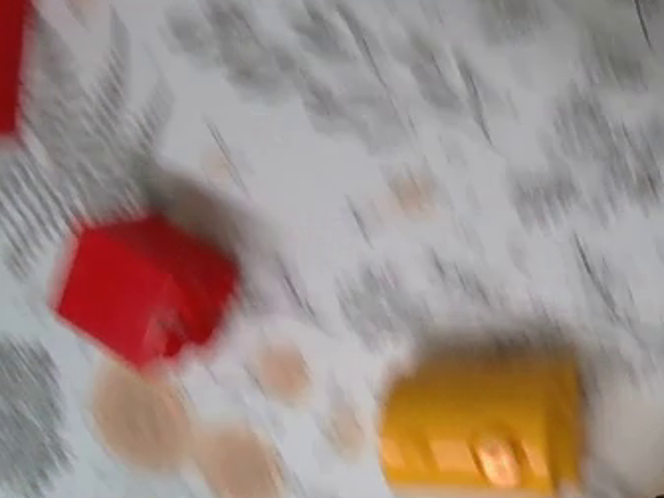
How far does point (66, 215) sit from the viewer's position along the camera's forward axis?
0.881ft

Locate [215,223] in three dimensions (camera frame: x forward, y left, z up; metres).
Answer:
(0.245, 0.036, 0.008)

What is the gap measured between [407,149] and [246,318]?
74 millimetres

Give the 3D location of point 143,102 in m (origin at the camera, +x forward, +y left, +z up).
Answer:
(0.249, 0.059, 0.047)

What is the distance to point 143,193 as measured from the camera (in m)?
0.254

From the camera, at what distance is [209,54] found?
23.7cm

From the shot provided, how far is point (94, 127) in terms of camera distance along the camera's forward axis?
0.849ft

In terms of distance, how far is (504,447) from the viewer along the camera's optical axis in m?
0.183

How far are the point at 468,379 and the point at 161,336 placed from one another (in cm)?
8.6

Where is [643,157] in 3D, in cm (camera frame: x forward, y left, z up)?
(18.9, -7.8, 2.3)

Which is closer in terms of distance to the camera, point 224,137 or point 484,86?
point 484,86

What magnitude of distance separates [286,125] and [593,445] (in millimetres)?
125

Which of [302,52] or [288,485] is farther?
[288,485]

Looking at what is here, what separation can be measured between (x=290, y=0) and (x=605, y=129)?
96 millimetres

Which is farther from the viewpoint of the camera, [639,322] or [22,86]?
[22,86]

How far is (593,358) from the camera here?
0.201 m

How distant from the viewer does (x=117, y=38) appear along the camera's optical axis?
250 millimetres

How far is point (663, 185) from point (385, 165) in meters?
0.074

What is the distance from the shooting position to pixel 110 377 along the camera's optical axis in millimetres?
271

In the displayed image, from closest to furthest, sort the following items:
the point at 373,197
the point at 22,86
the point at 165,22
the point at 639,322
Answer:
the point at 639,322
the point at 373,197
the point at 165,22
the point at 22,86

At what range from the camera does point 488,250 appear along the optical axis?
8.24 inches

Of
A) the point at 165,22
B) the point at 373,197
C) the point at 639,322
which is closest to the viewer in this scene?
the point at 639,322

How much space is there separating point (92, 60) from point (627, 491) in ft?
0.682
